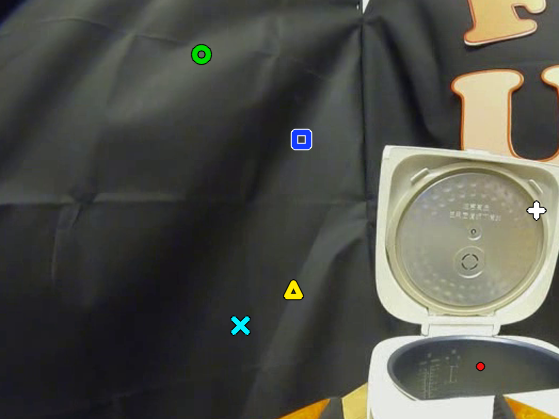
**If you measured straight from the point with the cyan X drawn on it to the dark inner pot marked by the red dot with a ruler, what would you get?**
~467 mm

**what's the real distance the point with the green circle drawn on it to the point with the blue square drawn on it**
~332 mm

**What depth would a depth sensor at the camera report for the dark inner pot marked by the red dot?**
~328 mm

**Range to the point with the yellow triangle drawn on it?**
~719 mm

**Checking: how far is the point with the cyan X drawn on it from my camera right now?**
~657 mm

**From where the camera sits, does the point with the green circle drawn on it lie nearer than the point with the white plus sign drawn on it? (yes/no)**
no

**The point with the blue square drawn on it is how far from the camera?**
~790 mm

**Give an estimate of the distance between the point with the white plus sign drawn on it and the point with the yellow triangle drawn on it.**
~521 mm

